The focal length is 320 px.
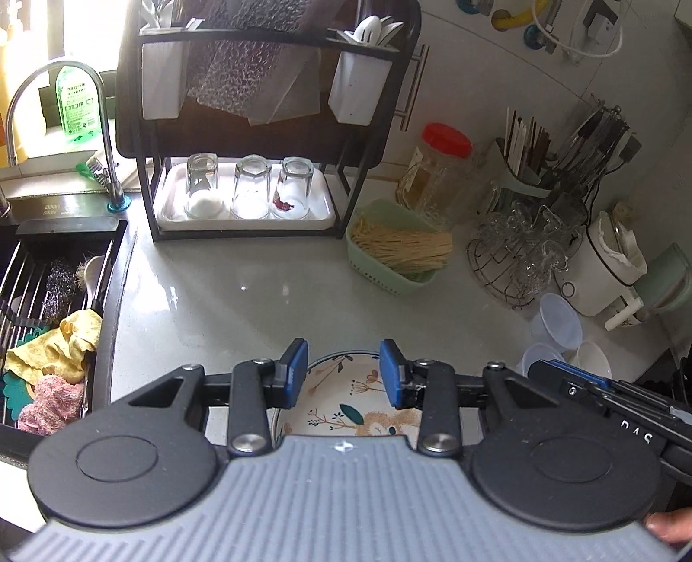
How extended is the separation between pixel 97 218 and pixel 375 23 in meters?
0.479

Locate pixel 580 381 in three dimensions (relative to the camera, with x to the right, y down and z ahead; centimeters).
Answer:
(14.4, 6.7, 15.2)

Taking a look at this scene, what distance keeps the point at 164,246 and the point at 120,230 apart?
3.46 inches

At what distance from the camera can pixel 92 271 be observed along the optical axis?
385 mm

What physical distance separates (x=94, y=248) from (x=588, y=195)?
1251 mm

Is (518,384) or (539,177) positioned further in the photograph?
(539,177)

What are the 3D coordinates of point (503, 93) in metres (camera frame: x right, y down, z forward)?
(0.301, -0.342, 0.498)

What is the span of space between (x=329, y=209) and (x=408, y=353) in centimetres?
25.1

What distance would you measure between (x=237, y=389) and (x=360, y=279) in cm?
39.2

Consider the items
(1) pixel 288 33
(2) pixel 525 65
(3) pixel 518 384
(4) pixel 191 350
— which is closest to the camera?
(3) pixel 518 384

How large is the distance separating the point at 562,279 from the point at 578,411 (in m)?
0.679

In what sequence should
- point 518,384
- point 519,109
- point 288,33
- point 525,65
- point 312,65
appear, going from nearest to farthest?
point 518,384 < point 288,33 < point 312,65 < point 525,65 < point 519,109

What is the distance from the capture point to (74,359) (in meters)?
0.287

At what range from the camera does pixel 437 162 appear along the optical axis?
0.492 m

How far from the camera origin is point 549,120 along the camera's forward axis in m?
0.560

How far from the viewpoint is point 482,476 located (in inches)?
1.88

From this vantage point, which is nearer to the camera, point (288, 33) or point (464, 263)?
point (288, 33)

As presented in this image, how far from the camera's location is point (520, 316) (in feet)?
1.705

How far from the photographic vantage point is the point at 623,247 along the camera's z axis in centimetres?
45.8

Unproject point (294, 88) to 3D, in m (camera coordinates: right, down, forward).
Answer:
(-0.057, -0.204, 0.316)

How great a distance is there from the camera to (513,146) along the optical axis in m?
0.509

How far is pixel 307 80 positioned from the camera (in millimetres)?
312

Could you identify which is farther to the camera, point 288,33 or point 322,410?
point 322,410
